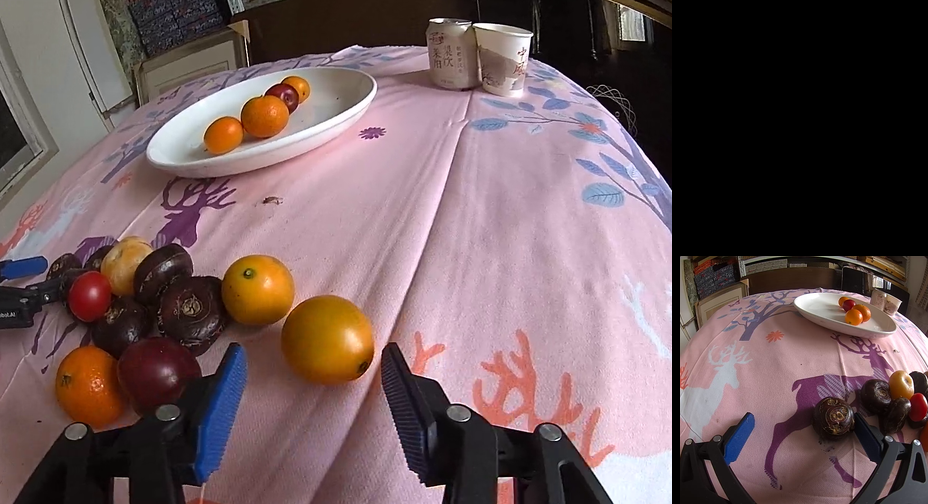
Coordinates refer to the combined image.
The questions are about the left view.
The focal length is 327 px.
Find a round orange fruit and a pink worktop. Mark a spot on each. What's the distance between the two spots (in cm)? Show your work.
Round orange fruit: at (327, 339), depth ≈ 11.2 cm
Pink worktop: at (499, 236), depth ≈ 16.9 cm
Difference across the image ≈ 11.2 cm
Depth difference = 16.9 - 11.2 = 5.7 cm
Distance = √(difference across the image² + depth difference²) = √(11.2² + 5.7²) = 12.6 cm
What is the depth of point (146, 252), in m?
0.20
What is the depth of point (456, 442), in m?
0.06
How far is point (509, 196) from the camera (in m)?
0.19
